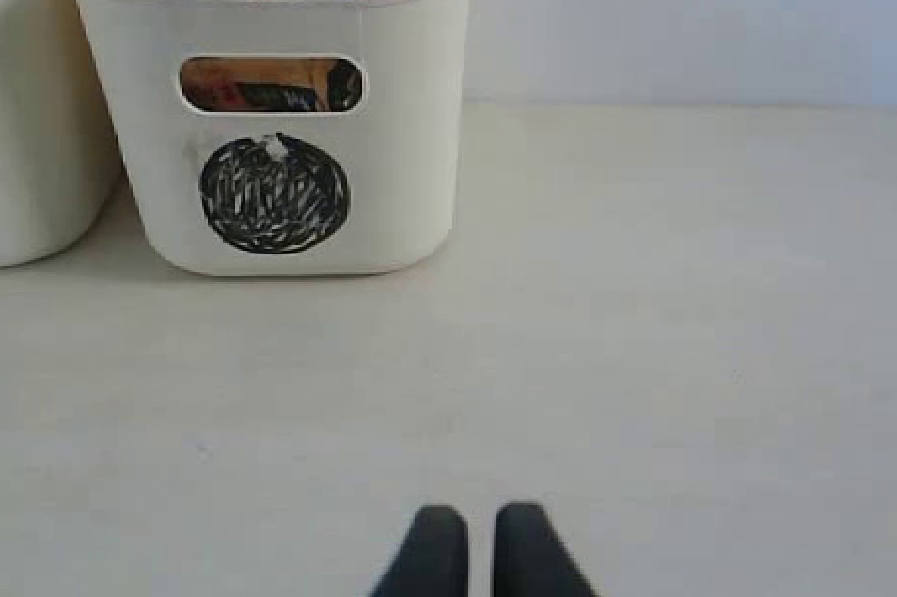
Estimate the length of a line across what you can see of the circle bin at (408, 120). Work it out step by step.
Physical size ~ 15.6 cm
Opposite edges: (102, 80), (461, 80)
Size in pixels = 461 - 102 = 359 px
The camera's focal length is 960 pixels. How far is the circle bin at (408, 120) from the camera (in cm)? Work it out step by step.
Depth = focal length * physical size / size in pixels = 960 * 15.6 / 359 = 41.7 cm
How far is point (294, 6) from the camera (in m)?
0.39
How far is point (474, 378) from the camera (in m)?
0.42
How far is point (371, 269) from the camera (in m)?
0.48
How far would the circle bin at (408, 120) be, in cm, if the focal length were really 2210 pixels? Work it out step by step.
Depth = focal length * physical size / size in pixels = 2210 * 15.6 / 359 = 96.0 cm
